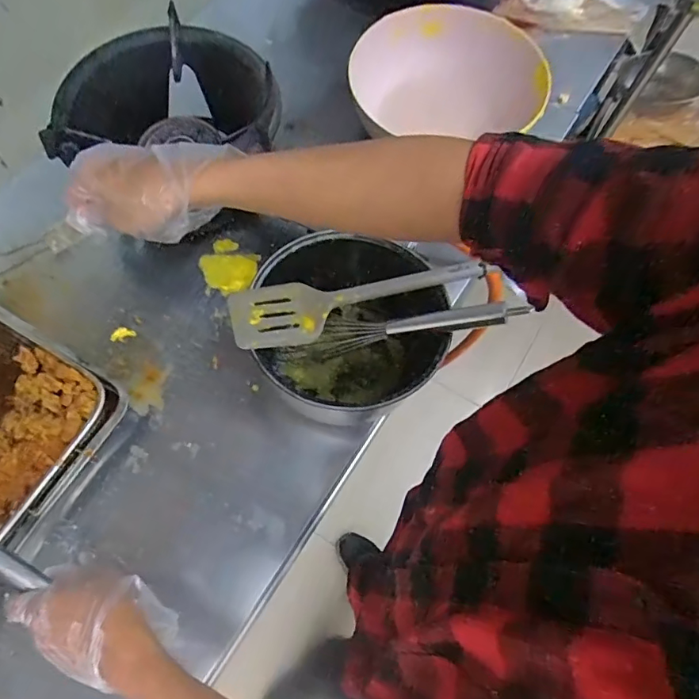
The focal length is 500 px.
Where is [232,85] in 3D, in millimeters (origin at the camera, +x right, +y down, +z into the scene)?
(-181, -390, 769)

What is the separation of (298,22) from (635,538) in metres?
1.24

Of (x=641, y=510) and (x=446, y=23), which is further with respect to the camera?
(x=446, y=23)

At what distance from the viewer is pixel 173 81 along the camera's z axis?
76.3 centimetres

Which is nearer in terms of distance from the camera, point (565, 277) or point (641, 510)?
point (641, 510)

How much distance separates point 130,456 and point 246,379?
18.4 cm

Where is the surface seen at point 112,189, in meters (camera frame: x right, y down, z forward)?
(-0.195, -0.128, 0.401)

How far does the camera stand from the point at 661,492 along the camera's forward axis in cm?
21.2

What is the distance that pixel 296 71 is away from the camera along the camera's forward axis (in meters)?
1.31

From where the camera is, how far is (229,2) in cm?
118.6

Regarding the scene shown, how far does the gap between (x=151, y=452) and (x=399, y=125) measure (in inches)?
32.80

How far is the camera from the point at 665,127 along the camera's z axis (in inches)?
66.35

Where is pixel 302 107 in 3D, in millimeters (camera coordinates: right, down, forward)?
(-141, -655, 1423)

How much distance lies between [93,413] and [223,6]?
1.07 meters

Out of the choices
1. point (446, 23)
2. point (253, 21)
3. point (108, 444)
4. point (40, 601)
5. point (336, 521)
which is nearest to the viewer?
point (40, 601)

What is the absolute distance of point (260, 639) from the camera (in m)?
1.37

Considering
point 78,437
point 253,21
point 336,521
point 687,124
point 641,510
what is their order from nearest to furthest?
point 641,510 < point 78,437 < point 253,21 < point 336,521 < point 687,124

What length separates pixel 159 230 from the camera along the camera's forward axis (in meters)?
0.41

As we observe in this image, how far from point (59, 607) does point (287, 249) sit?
44.8 centimetres

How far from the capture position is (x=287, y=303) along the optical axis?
594 millimetres

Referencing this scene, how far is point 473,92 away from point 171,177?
80.4 cm

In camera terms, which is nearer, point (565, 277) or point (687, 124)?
point (565, 277)

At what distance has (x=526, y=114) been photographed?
1058mm
